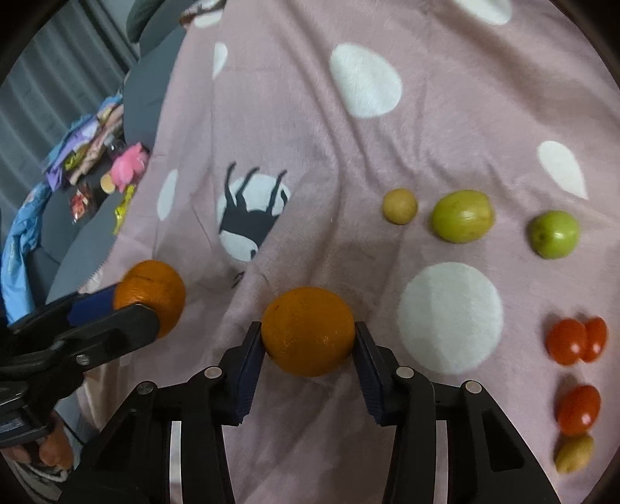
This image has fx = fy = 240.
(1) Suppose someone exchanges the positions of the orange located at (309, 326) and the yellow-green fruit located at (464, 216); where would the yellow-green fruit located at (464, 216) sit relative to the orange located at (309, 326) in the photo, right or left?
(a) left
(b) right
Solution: a
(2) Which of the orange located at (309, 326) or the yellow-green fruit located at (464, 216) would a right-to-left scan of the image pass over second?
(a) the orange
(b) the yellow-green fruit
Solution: a
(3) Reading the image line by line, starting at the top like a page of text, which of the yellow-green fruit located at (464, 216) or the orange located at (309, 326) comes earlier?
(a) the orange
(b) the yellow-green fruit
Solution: b
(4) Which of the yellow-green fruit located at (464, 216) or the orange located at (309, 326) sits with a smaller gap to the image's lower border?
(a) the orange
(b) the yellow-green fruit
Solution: a
